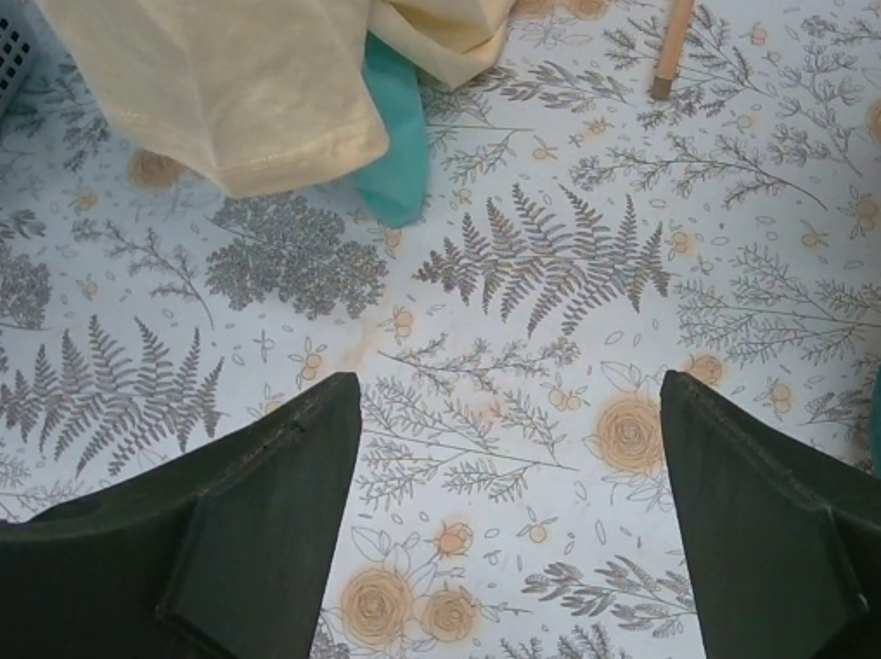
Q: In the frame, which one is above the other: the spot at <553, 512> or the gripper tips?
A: In the frame, the gripper tips are above the spot at <553, 512>.
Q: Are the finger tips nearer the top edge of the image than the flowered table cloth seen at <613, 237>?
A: No.
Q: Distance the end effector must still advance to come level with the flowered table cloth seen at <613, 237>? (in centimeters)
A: It's 22.3 centimeters.
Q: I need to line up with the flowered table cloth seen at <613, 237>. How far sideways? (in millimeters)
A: 61 millimeters right, more or less.
